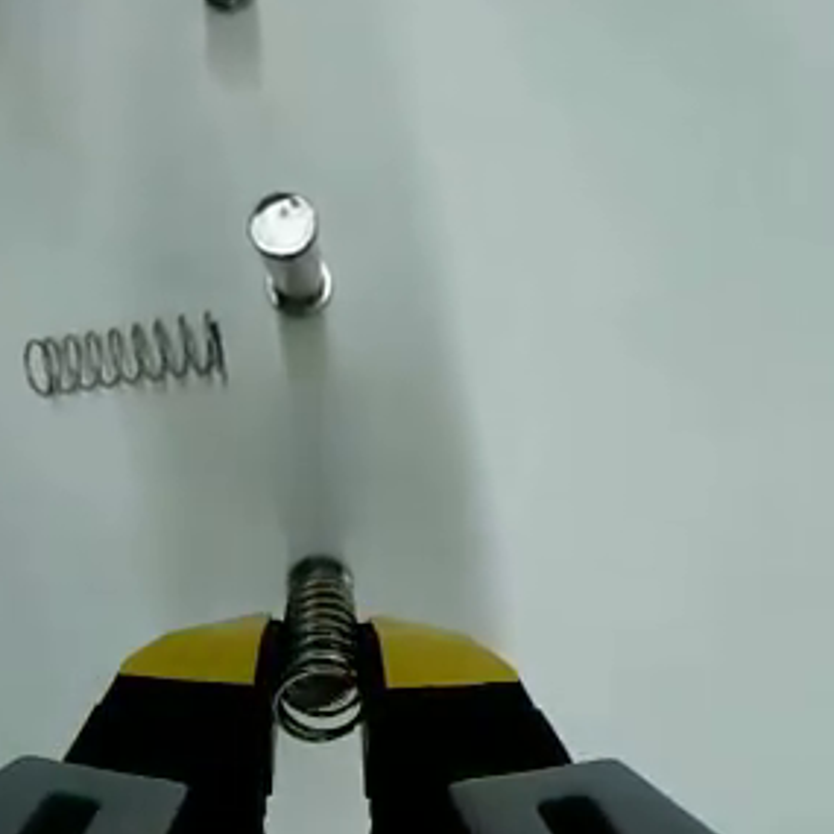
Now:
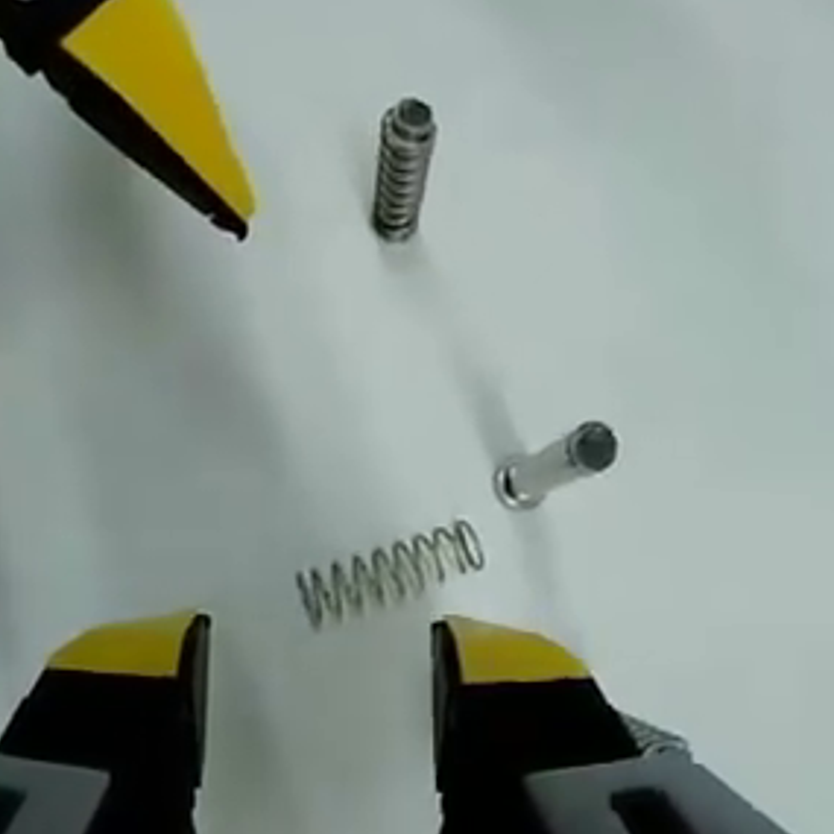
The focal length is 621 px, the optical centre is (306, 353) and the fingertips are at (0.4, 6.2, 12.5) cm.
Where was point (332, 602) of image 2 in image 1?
[64, 378]
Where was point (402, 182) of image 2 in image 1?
out of view
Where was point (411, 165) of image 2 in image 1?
out of view
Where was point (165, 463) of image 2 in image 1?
out of view
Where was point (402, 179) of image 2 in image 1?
out of view
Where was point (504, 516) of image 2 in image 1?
[267, 322]
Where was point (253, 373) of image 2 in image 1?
[55, 136]
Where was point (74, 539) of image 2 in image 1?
out of view
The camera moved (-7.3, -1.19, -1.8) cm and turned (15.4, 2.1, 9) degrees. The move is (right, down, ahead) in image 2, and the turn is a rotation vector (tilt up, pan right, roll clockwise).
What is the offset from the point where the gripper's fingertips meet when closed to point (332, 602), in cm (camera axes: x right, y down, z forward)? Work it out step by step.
Same point in image 1: (64, 378)
Lens distortion: small
Corrected for the turn = (64, 378) rotated by (-15.4, -2.1, -9) degrees = (44, 596)
Shift in x = 44 - 332 = -288 px
Pixels from centre = 44 - 306 = -262 px
Depth = (focal length · move right - pixels from centre · move ahead) / shift = (621 · (-7.3) - (-262) · (-1.8)) / (-288) = (-4533.3 - 471.6) / (-288) = -5004.9 / (-288) = 17.4 cm
Right of the camera ≈ 0.7 cm
Down from the camera ≈ 7.4 cm
From the fingertips = (right, down, depth) - fingertips = (0.7, 7.4, 17.4) - (0.4, 6.2, 12.5) = (0.3, 1.2, 4.9) cm
Between the fingers? no
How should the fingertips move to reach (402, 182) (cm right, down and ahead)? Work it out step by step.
Same point in image 1: out of view, so can't triangulate
Depth ≈ 18.1 cm
Right of the camera ≈ 2.9 cm
Down from the camera ≈ -5.2 cm
From the fingertips = (right, down, depth) - fingertips = (2.9, -5.2, 18.1) - (0.4, 6.2, 12.5) = (2.5, -11.4, 5.6) cm
Between the fingers? no
